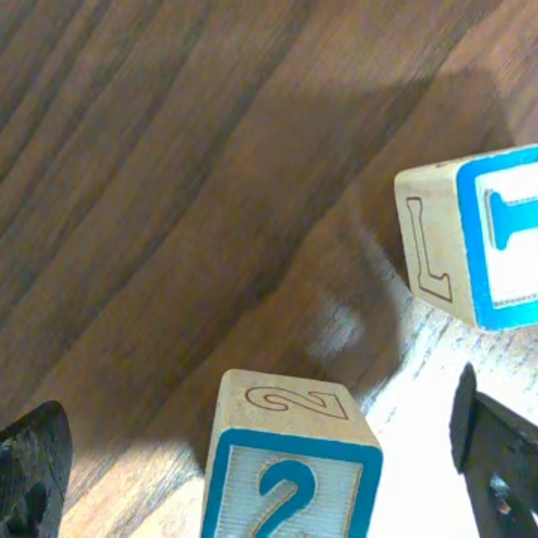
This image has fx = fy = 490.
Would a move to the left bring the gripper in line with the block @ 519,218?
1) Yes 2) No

2

